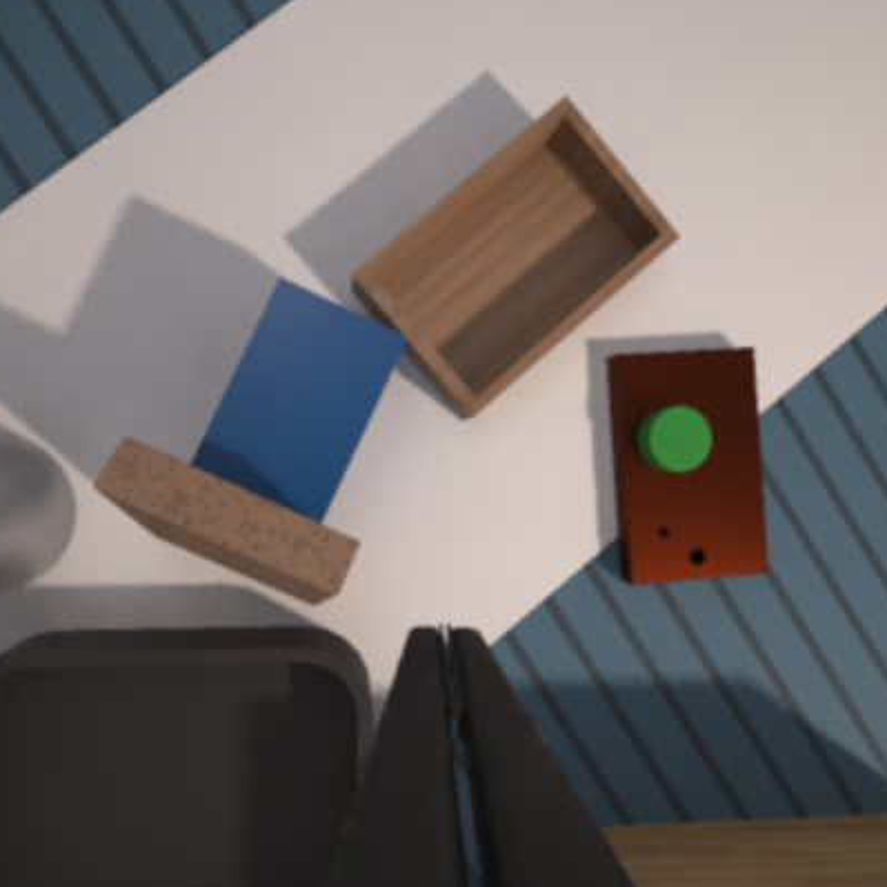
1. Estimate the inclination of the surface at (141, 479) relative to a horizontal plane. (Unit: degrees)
approx. 18°
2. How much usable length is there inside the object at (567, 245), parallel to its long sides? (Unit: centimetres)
approx. 10.6 centimetres
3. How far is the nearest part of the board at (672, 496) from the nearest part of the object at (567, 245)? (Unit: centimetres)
approx. 2.2 centimetres
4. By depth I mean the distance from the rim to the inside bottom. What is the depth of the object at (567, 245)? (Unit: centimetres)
approx. 2.0 centimetres
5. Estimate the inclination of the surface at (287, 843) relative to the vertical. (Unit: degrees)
approx. 90°
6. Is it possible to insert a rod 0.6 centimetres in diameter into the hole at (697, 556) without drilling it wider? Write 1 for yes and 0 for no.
1
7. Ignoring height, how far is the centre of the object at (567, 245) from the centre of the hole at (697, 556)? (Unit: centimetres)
approx. 15.5 centimetres
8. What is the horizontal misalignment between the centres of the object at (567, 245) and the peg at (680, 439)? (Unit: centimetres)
approx. 10.5 centimetres
